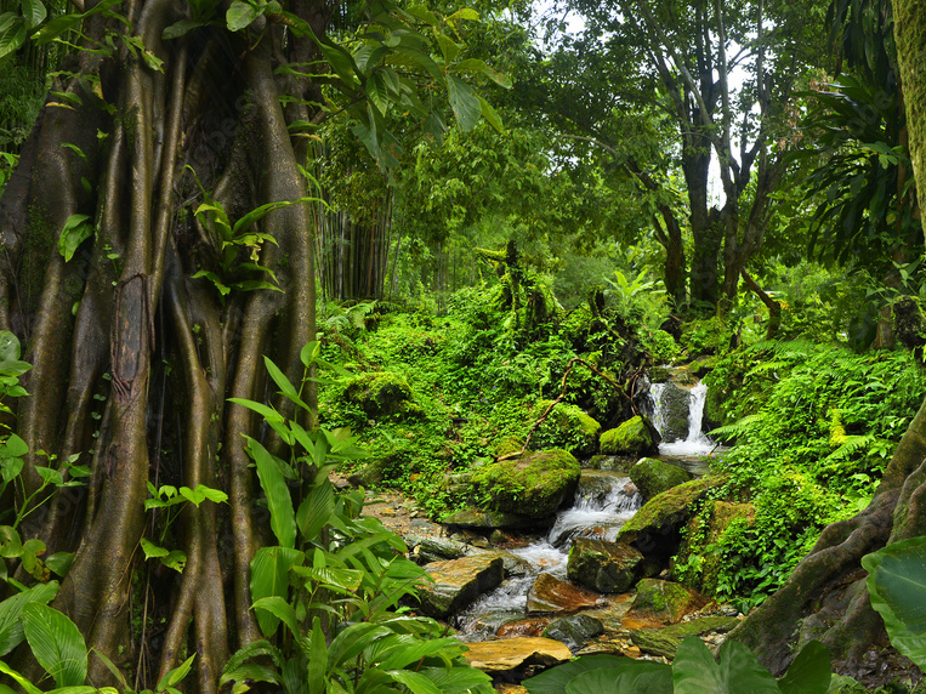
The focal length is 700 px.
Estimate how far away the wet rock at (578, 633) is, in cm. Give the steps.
Endpoints: (545, 633), (603, 629)
Real size: about 38.8 cm
Size in the image = sqrt((603 - 545)^2 + (633 - 629)^2) = 58 px
Depth = focal length * real size / size in the image = 700 * 38.8 / 58 = 468.3 cm
